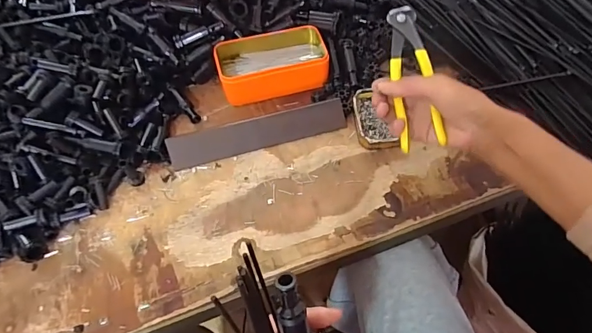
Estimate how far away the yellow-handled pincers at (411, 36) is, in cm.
44.8
